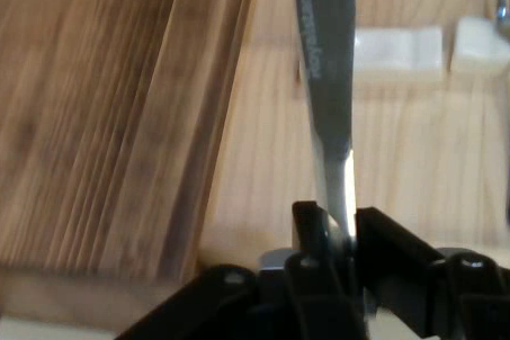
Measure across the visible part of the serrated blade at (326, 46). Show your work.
Actual span: about 1.2 cm
Edge pixels: (302, 48), (354, 44)
Apparent span = sqrt((354 - 302)^2 + (48 - 44)^2) = 52 px
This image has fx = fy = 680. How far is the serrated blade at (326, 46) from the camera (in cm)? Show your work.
Distance = focal length * actual span / apparent span = 680 * 1.2 / 52 = 15.7 cm
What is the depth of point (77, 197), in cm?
40.4
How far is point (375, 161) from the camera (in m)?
0.50
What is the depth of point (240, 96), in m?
0.55
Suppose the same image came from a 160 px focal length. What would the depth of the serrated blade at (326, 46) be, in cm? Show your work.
Distance = focal length * actual span / apparent span = 160 * 1.2 / 52 = 3.7 cm
